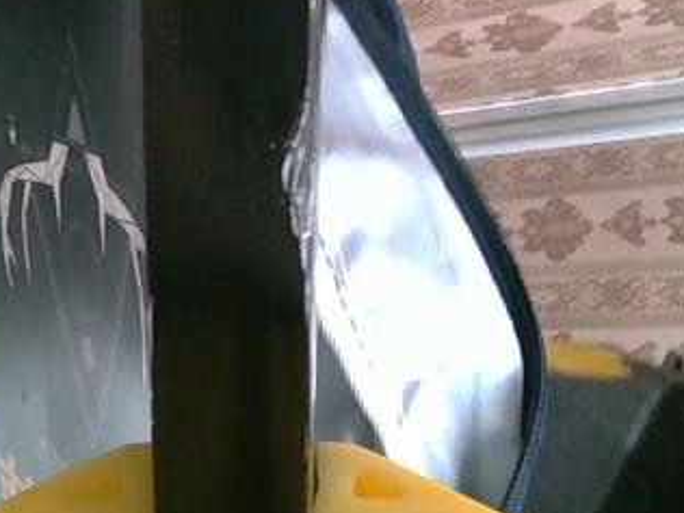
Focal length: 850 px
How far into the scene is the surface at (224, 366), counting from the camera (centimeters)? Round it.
7 cm
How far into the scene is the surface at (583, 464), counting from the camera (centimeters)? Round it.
21 cm
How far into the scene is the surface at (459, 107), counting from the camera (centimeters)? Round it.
93 cm
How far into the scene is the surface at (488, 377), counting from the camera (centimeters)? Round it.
19 cm
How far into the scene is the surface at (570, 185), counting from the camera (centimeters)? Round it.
90 cm
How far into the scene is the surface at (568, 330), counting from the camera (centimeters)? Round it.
85 cm
